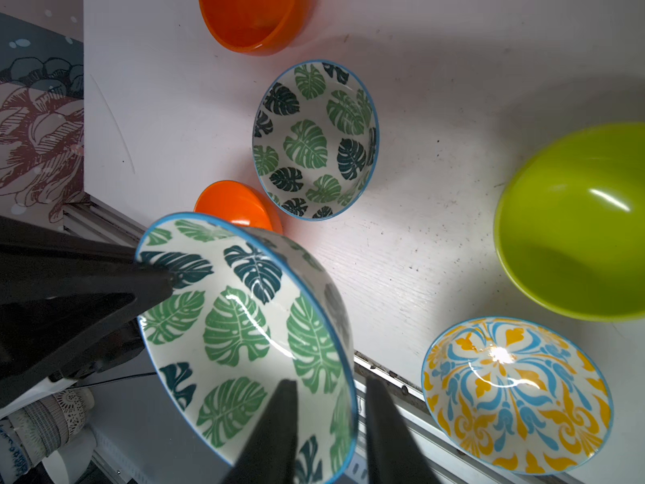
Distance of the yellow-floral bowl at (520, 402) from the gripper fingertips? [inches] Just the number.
9.4
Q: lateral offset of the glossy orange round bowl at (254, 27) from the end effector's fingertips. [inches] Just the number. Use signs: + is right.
-2.9
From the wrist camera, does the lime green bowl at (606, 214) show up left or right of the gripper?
right
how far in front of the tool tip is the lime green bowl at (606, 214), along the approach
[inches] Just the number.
4.7
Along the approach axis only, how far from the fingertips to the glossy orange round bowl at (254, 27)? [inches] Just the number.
10.0
